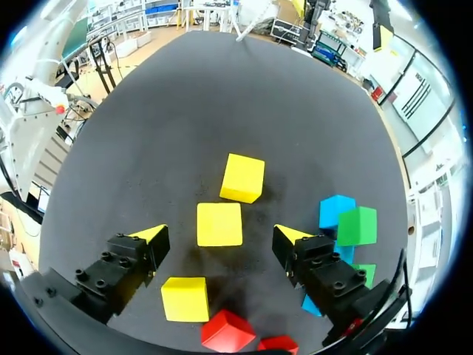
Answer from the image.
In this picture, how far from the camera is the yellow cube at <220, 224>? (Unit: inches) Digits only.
3.9
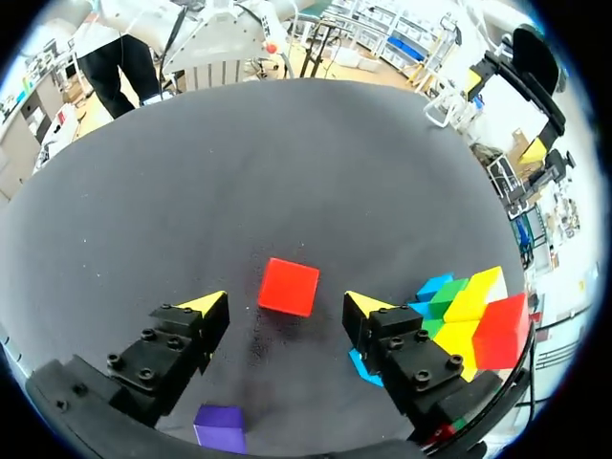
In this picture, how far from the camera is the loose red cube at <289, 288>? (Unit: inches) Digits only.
4.3
